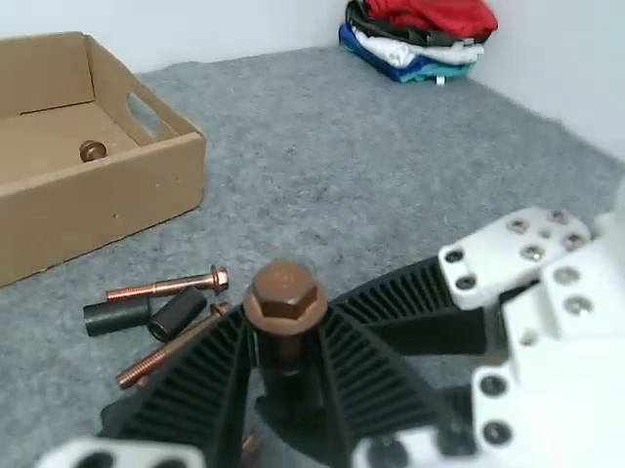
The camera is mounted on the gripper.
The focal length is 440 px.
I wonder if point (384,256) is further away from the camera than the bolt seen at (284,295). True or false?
True
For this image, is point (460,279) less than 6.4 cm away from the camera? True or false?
False
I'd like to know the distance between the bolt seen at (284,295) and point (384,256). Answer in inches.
10.3
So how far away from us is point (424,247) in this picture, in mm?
374
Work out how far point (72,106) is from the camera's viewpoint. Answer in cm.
41.4
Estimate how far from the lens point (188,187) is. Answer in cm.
32.3
